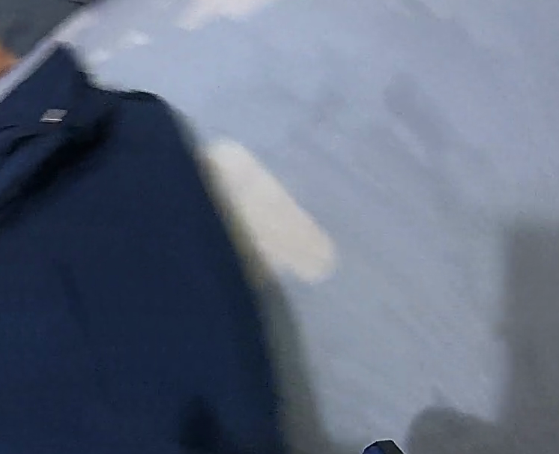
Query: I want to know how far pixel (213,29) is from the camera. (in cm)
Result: 35.7
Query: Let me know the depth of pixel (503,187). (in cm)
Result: 18.5
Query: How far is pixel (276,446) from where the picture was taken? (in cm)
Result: 14.9
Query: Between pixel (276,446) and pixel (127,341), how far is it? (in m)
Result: 0.087
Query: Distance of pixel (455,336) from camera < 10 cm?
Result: no
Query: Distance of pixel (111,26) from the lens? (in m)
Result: 0.476
